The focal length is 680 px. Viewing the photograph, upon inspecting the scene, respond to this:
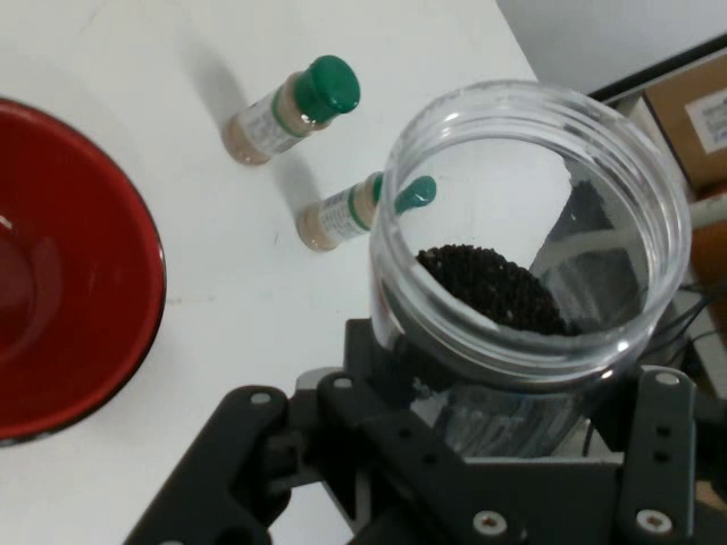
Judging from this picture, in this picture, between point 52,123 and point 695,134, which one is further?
point 695,134

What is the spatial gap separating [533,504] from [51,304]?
0.31 metres

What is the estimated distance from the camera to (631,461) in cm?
11.1

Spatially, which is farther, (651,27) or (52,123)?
(651,27)

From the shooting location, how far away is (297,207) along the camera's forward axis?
19.60 inches

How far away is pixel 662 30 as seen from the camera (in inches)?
36.03

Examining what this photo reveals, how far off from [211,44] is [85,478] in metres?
0.29

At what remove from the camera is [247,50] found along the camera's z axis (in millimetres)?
501

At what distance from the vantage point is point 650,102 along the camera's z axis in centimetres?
122.7

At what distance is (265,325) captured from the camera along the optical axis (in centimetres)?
45.4

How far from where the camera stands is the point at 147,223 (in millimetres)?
345

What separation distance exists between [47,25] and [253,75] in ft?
0.47

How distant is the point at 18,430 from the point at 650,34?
0.91 metres

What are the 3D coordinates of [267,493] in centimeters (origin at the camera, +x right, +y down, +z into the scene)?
(-1.9, 4.3, 13.4)

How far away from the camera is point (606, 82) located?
98.5 cm

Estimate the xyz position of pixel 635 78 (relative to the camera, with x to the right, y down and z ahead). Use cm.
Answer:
(35.6, -25.5, 91.2)

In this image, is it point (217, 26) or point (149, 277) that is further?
point (217, 26)

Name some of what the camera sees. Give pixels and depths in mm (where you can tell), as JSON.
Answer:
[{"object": "jar", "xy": [528, 227]}, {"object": "bowl", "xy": [68, 273], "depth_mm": 355}]
